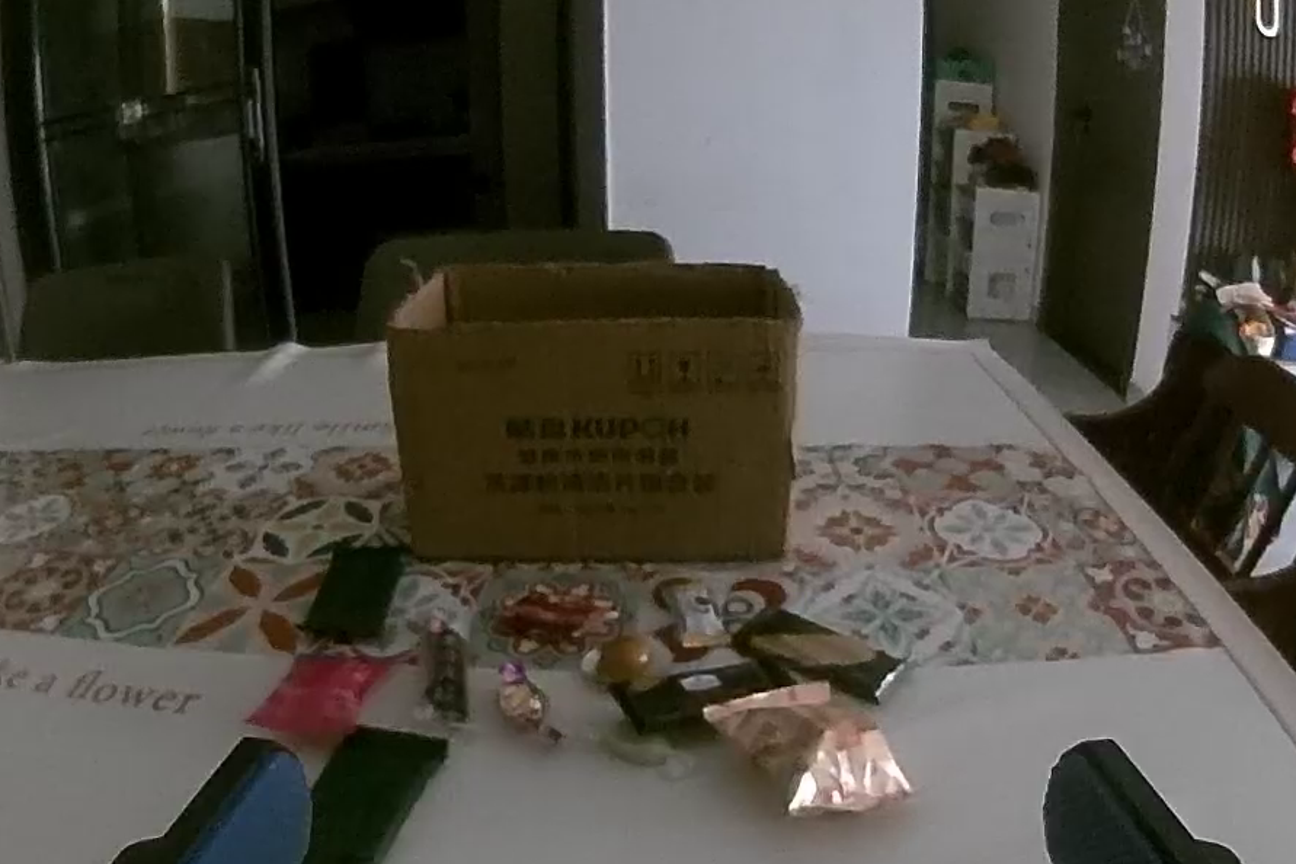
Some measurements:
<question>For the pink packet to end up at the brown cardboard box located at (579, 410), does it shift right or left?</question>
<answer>right</answer>
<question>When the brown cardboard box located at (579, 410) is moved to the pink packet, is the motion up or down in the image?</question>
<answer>down</answer>
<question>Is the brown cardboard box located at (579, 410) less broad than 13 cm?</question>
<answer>No.</answer>
